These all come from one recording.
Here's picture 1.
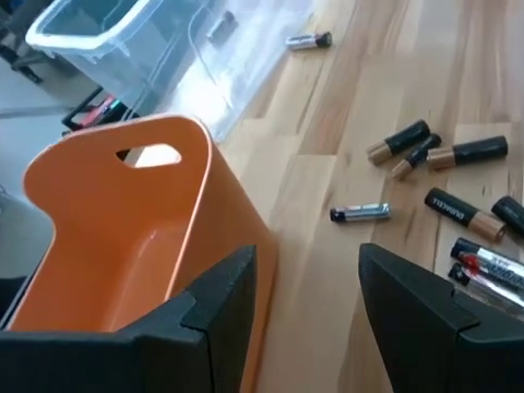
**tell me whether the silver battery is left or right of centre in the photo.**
Right.

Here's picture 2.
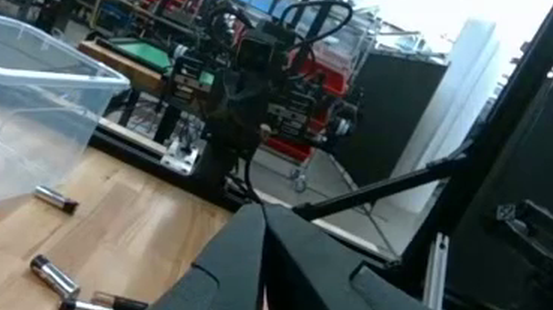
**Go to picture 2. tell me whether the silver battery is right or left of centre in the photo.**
Left.

